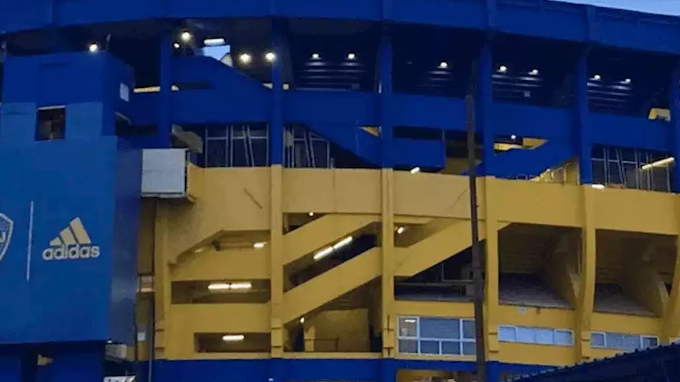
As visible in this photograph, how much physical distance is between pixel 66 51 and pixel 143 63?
4.94 metres

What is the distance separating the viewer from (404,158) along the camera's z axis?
46968 millimetres

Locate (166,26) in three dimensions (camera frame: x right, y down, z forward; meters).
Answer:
(-7.15, -6.75, 48.21)

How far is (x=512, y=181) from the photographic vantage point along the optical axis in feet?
155

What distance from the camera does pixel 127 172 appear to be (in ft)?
143

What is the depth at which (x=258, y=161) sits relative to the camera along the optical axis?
4777 centimetres

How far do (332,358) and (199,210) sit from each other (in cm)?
774

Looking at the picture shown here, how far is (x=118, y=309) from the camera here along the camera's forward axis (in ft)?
138

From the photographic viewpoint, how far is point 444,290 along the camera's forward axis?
4941 centimetres

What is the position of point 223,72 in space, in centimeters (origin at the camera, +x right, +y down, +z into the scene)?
(-474, -482, 4765)

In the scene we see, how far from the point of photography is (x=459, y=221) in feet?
153

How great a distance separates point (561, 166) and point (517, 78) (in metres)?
5.44

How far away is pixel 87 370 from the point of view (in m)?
41.8

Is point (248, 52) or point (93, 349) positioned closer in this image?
point (93, 349)

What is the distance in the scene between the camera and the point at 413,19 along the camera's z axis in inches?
1881

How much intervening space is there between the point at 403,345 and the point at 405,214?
5.14 m

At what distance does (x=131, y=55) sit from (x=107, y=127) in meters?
9.25

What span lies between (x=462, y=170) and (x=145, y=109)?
1397cm

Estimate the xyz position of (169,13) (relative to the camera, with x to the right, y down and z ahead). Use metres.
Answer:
(-6.89, -7.17, 47.45)

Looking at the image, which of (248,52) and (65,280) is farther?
(248,52)
